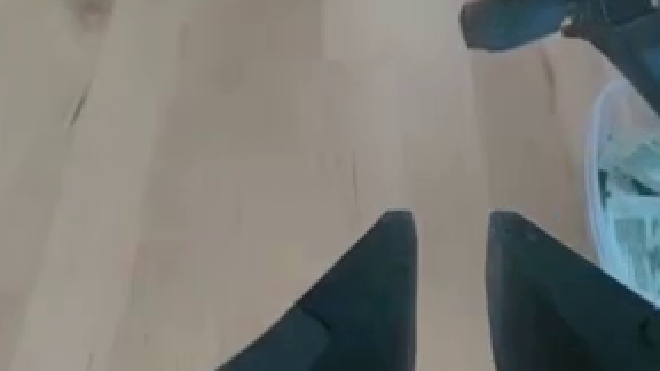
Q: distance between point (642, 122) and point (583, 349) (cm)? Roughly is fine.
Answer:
roughly 39 cm
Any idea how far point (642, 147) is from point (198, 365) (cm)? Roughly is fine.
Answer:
About 26 cm.
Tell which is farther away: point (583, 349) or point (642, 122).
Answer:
point (642, 122)
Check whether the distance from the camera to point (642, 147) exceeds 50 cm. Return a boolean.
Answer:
false
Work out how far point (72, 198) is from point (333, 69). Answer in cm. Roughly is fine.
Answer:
I'd say 17 cm.
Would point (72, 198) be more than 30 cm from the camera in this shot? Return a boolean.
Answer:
true
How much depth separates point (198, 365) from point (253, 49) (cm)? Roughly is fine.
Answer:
12 cm farther.
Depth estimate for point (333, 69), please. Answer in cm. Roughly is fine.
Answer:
It's roughly 46 cm from the lens.
